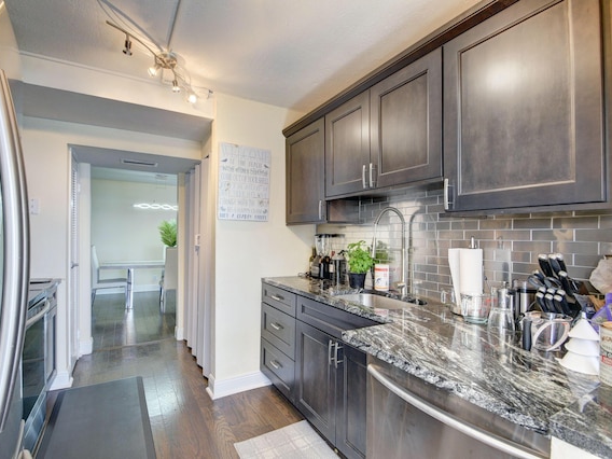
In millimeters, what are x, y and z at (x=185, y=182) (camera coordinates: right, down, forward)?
(-1462, -569, 3785)

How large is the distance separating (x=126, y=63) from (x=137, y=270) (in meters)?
5.67

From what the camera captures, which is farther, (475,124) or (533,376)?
(475,124)

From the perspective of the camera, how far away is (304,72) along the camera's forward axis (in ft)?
7.39

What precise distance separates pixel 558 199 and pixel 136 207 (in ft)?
23.4

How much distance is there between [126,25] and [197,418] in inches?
100.0

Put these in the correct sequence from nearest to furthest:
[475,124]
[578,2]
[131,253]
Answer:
[578,2] → [475,124] → [131,253]

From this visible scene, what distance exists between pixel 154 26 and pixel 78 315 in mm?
2877

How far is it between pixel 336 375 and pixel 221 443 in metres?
0.89

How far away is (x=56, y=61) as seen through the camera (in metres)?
2.09

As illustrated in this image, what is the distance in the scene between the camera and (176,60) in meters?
2.08

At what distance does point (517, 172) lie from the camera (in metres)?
1.22

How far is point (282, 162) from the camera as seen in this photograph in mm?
2894

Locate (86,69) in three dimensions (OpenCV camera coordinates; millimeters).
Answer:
(-1537, -1121, 2175)

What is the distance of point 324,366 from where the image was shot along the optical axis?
6.17 ft

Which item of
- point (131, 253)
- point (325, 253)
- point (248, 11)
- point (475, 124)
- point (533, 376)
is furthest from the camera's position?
point (131, 253)

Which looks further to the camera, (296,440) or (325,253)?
(325,253)

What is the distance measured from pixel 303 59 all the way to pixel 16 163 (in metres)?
1.83

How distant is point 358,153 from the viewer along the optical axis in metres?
2.06

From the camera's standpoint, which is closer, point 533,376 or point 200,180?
point 533,376

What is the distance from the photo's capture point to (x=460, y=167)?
143 centimetres

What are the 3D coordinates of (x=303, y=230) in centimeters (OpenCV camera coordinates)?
(-3, 1, 299)

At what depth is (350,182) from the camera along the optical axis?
213cm
